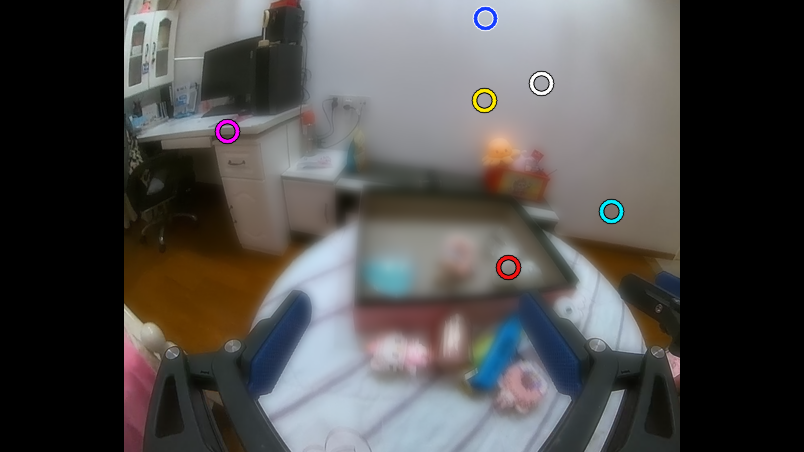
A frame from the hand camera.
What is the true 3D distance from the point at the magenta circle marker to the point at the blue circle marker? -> Around 141.9 cm.
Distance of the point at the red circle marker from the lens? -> Looks like 30.4 cm.
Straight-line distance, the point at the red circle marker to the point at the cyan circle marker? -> Around 191.9 cm.
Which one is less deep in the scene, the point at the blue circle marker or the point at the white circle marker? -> It looks like the point at the blue circle marker is nearer.
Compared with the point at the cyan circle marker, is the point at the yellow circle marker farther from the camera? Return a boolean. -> false
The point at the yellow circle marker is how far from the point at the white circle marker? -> roughly 37.7 cm
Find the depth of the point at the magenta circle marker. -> The camera is 88.1 cm from the point at the magenta circle marker.
